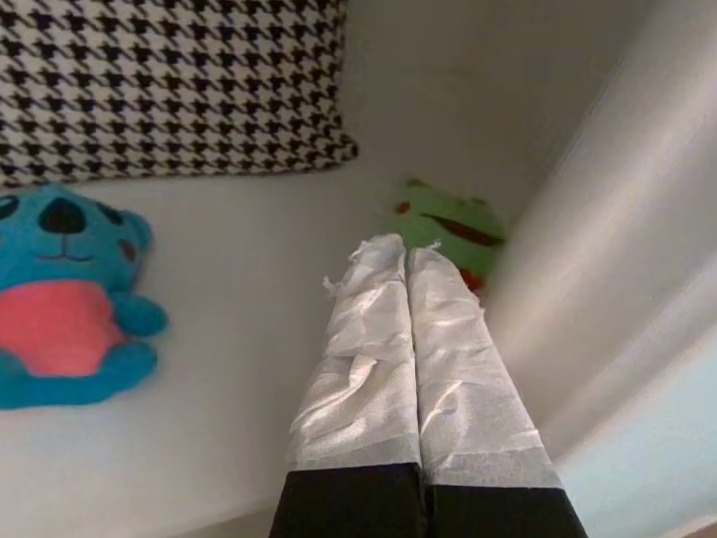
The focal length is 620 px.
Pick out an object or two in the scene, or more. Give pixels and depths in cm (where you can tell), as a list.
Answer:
- shelf [208,411]: 44.5 cm
- green frog toy [449,234]
- black-and-white houndstooth pillow [91,49]

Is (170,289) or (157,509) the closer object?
(157,509)

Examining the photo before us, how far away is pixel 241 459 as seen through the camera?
42.8 centimetres

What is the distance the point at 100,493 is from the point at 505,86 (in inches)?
25.86

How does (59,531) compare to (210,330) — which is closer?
(59,531)

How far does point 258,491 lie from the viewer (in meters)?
0.414

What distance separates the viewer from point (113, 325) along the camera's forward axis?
0.460 meters

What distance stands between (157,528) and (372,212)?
376mm

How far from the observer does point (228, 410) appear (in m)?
0.450

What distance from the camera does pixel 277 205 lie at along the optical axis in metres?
0.616

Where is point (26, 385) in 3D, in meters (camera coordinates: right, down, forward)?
(-0.223, 0.078, 0.405)

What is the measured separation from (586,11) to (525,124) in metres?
0.160

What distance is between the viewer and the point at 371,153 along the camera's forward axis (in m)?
0.727

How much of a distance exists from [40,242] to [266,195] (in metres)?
0.225

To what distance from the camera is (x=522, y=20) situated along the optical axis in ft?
2.448

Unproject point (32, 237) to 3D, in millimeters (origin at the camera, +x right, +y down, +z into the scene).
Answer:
(-249, -24, 465)

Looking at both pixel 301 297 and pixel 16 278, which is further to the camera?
pixel 301 297

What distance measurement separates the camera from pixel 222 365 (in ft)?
1.560
